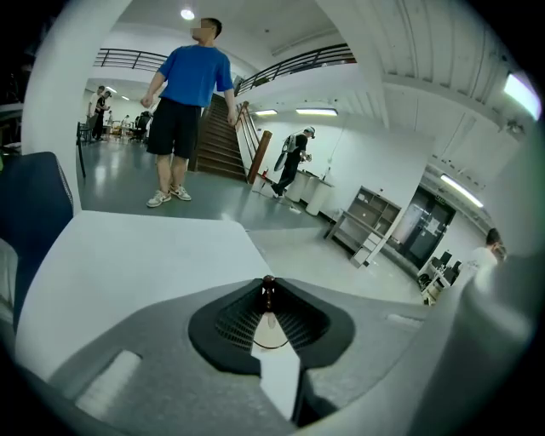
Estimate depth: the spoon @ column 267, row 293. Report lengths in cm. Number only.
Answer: 9
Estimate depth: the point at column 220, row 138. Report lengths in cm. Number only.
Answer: 317
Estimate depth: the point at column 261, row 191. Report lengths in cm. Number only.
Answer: 288
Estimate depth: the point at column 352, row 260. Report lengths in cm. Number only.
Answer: 215
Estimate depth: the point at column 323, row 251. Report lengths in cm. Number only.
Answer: 214
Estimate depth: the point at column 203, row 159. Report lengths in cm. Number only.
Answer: 252
